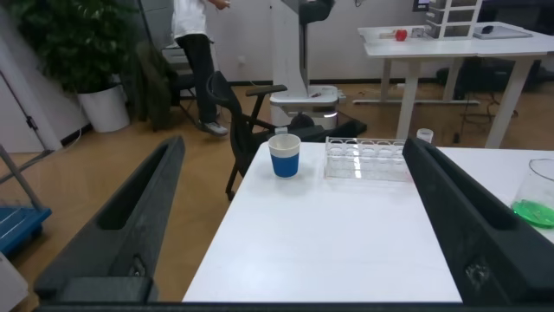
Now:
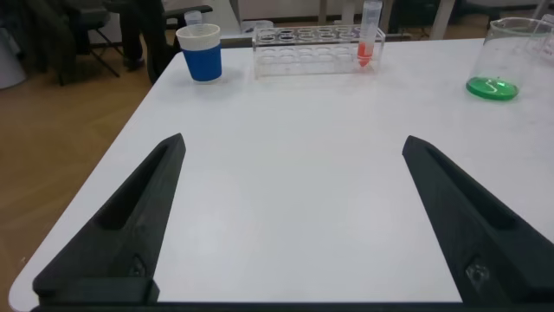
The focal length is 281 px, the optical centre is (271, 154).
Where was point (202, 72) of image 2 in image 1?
[283, 171]
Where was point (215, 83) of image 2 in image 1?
[292, 179]
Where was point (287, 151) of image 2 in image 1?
[347, 253]
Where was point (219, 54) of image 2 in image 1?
[298, 157]
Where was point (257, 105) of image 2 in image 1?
[325, 205]
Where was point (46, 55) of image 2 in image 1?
[147, 108]
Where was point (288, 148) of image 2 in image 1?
[348, 251]
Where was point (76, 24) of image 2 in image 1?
[173, 84]
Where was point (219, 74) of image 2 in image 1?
[295, 172]
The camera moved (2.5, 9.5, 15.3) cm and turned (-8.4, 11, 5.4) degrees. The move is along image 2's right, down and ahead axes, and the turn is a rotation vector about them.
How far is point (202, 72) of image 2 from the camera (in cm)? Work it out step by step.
Same point in image 1: (283, 171)
Lens distortion: small
Without the rotation = (283, 171) rotated by (8.4, -11, -5.4) degrees = (228, 131)
Shift in y = 131 - 72 = 59 px
Pixels from centre = 131 - 154 = -23 px
Depth = (focal length × move down - pixels from centre × move ahead) / shift = (281 × 9.5 - (-23) × 15.3) / 59 = (2669.5 - (-351.9)) / 59 = 3021.4 / 59 = 51.2 cm
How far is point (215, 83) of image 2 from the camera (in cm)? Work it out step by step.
Same point in image 1: (292, 179)
Lens distortion: small
Without the rotation = (292, 179) rotated by (8.4, -11, -5.4) degrees = (238, 138)
Shift in y = 138 - 83 = 55 px
Pixels from centre = 138 - 154 = -16 px
Depth = (focal length × move down - pixels from centre × move ahead) / shift = (281 × 9.5 - (-16) × 15.3) / 55 = (2669.5 - (-244.8)) / 55 = 2914.3 / 55 = 53.0 cm
